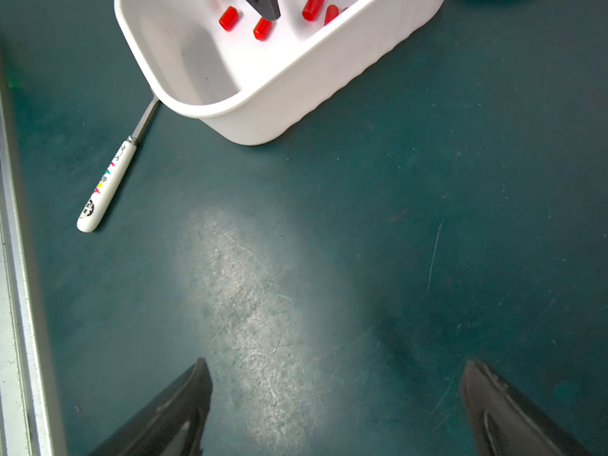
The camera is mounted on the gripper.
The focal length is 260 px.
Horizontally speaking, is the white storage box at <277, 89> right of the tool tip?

no

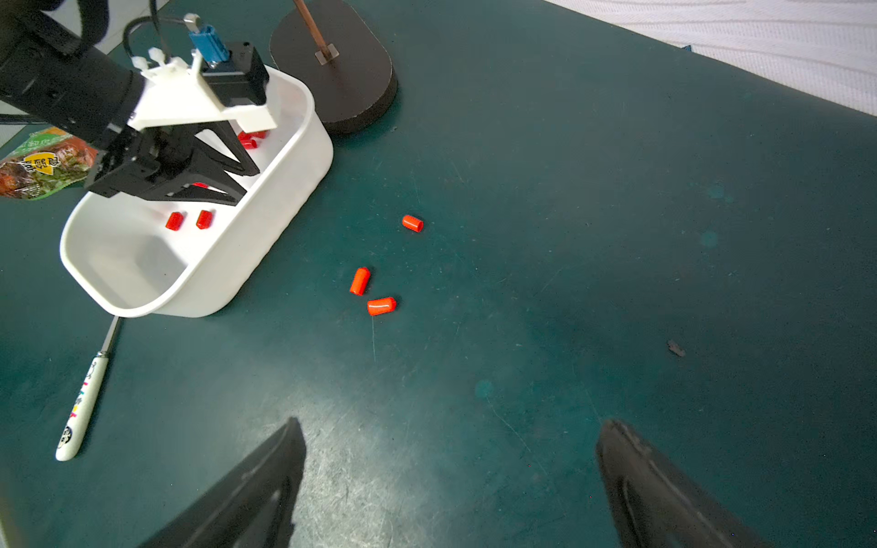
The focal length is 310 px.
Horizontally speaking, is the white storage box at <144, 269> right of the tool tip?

no

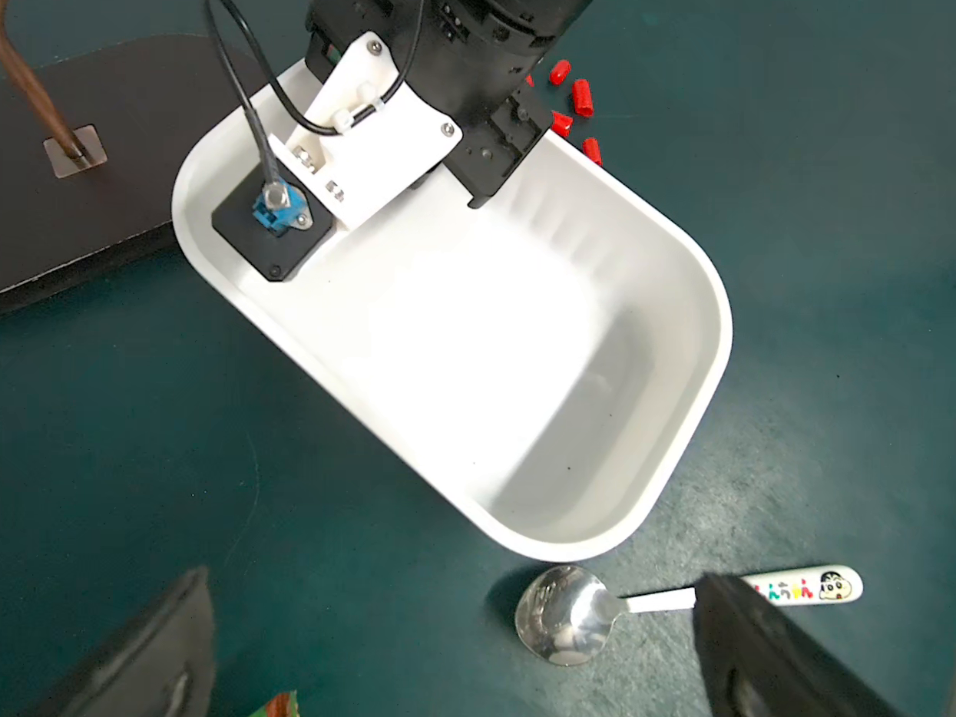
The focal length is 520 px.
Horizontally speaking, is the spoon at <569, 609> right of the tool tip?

yes

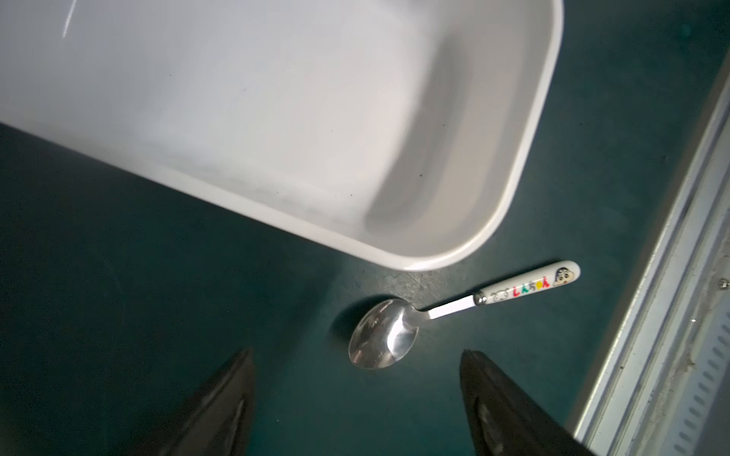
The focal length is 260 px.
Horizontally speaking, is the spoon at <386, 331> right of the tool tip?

yes

